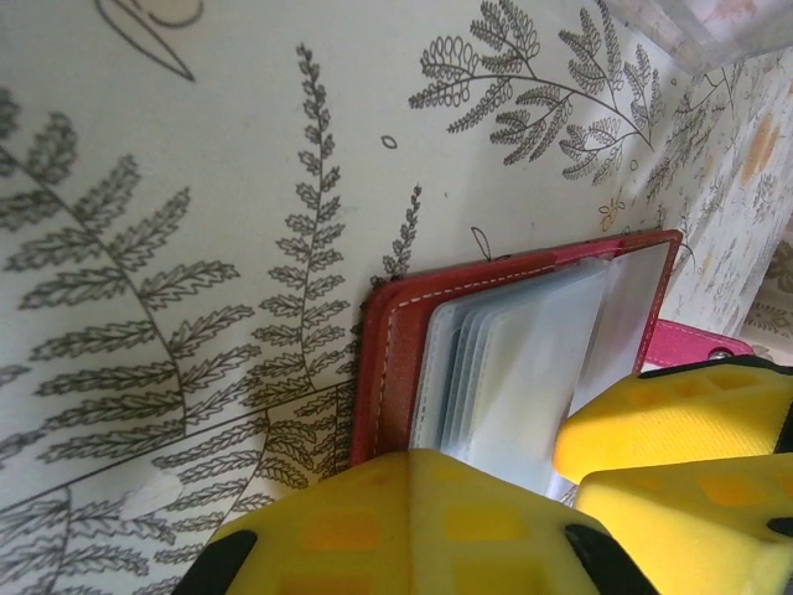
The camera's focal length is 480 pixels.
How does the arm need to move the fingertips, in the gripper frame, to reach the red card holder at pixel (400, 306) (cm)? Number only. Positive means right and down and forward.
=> [-0.2, -3.6, +0.2]
